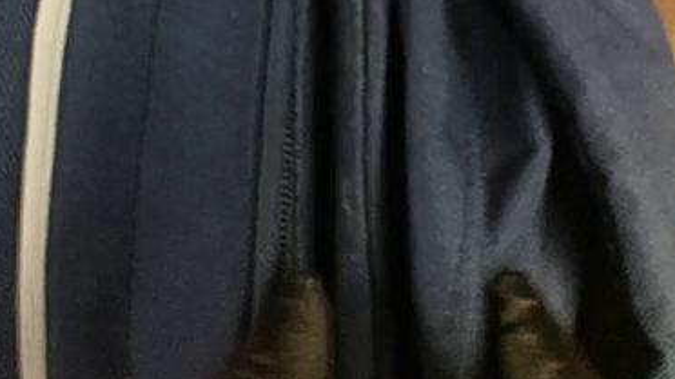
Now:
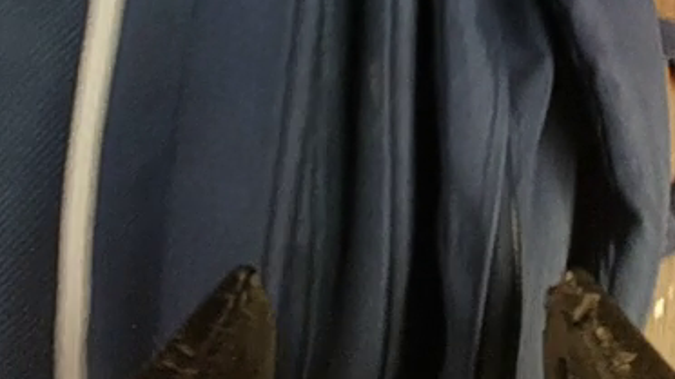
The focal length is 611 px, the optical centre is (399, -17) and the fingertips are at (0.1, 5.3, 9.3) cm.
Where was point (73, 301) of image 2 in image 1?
out of view
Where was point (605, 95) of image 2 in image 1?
[619, 212]
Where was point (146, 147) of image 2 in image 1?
[97, 275]
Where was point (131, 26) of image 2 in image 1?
[72, 133]
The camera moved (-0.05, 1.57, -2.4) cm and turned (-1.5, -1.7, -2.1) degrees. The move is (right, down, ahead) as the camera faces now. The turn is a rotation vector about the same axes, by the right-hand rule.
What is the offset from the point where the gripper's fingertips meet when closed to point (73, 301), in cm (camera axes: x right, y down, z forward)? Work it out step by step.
Same point in image 1: out of view, so can't triangulate
Depth by eye ≈ 12.1 cm
Right of the camera ≈ -8.0 cm
Down from the camera ≈ 7.8 cm
Offset = (right, down, depth) - fingertips = (-8.0, 7.8, 12.1) - (0.1, 5.3, 9.3) = (-8.1, 2.5, 2.8) cm
Between the fingers? no
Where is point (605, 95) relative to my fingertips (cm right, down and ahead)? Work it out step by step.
Same point in image 1: (619, 212)
Lens distortion: too large to triangulate
Depth by eye ≈ 11.9 cm
Right of the camera ≈ 4.2 cm
Down from the camera ≈ 2.3 cm
Offset = (right, down, depth) - fingertips = (4.2, 2.3, 11.9) - (0.1, 5.3, 9.3) = (4.1, -3.0, 2.6) cm
Between the fingers? no
